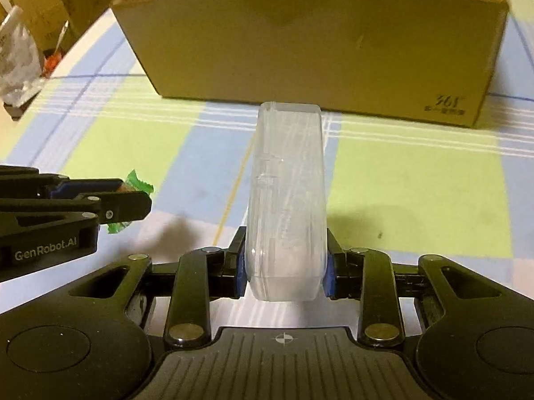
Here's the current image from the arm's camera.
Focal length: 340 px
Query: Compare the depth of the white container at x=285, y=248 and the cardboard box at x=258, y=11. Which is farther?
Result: The cardboard box.
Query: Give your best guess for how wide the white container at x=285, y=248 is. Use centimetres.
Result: 2.6cm.
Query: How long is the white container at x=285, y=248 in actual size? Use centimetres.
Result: 8.0cm.
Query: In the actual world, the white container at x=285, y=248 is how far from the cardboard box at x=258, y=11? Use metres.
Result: 0.192m.
